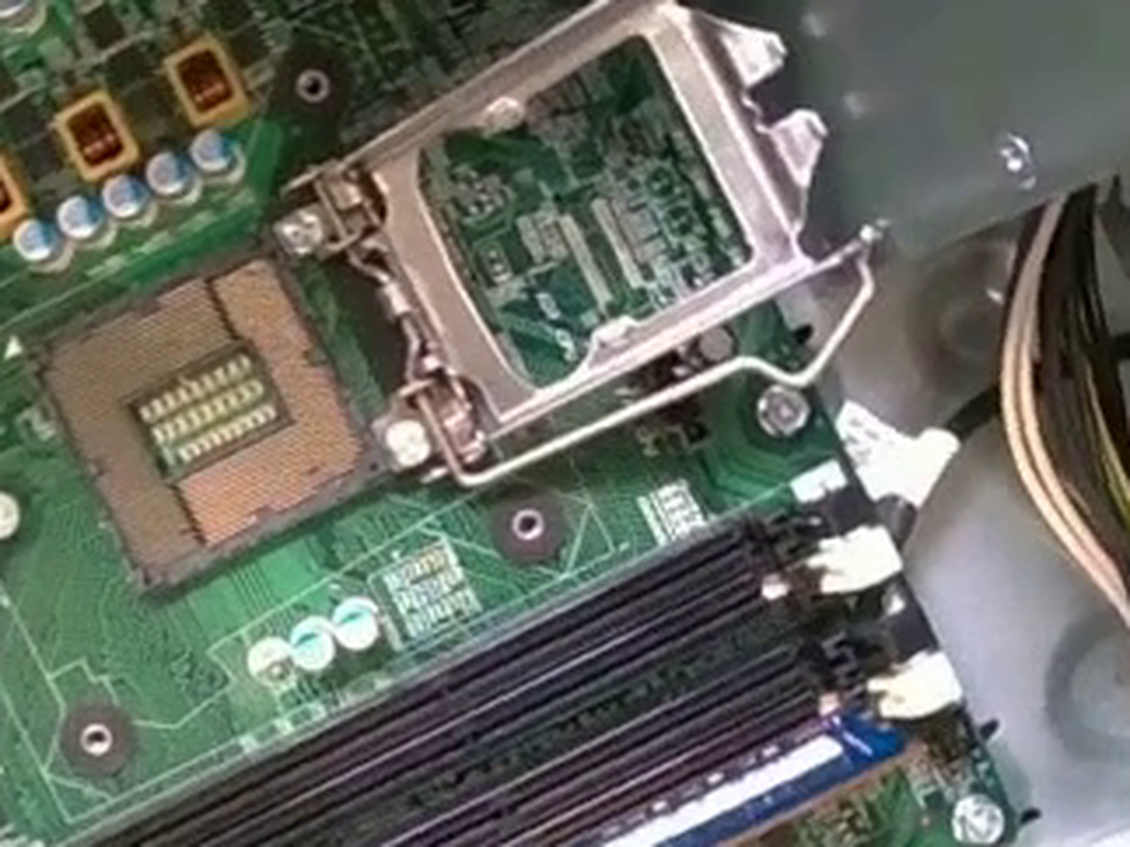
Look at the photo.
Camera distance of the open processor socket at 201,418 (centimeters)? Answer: 21.4 centimeters
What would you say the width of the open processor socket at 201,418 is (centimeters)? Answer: 3.9 centimeters
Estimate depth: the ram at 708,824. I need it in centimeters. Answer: 18.6 centimeters
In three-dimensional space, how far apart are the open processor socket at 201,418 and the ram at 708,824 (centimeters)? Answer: 9.6 centimeters
